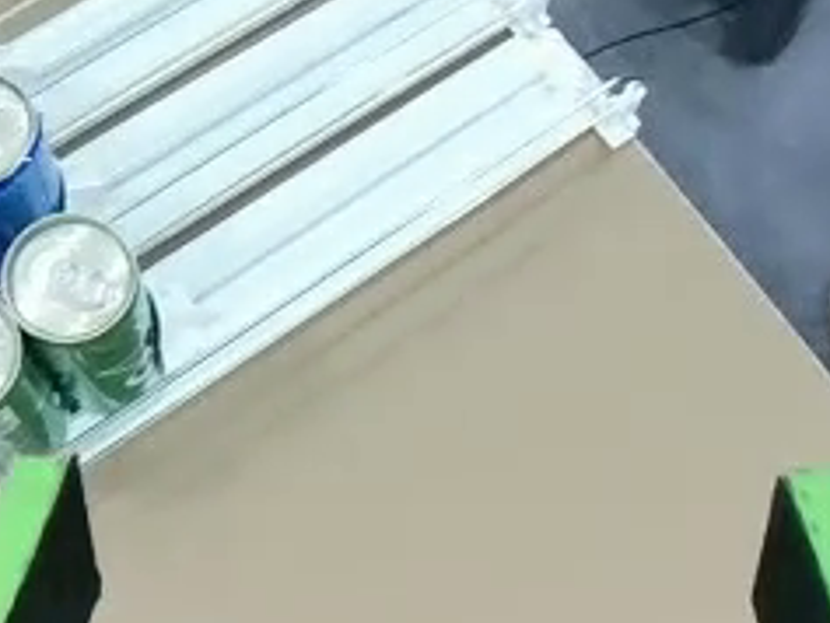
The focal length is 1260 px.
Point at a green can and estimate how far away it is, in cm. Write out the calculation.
Position in the image: (82, 306)
Endpoints: (28, 342), (142, 281)
Size in the image = sqrt((142 - 28)**2 + (342 - 281)**2) = 129 px
Actual size ~ 4.9 cm
Depth = focal length * actual size / size in the image = 1260 * 4.9 / 129 = 47.9 cm
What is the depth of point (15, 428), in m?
0.480
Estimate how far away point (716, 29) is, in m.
1.771
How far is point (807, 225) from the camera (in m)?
1.670
